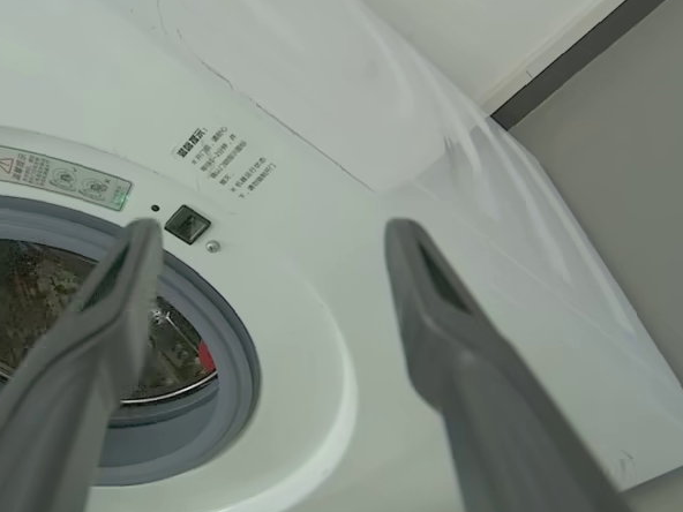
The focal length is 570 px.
**Question:** What's the range from the camera to the spot at pixel (x=411, y=333)? Reply in plain English.
**Answer:** I'd say 9.8 cm.

**Question:** Tell me the distance from the camera to the spot at pixel (x=387, y=155). Reply in plain English.
**Answer:** Roughly 38.8 cm from the viewpoint.

**Question:** distance the spot at pixel (x=397, y=148) and the spot at pixel (x=440, y=147)
Reply in plain English.
**Answer:** Best guess: 11.9 cm.

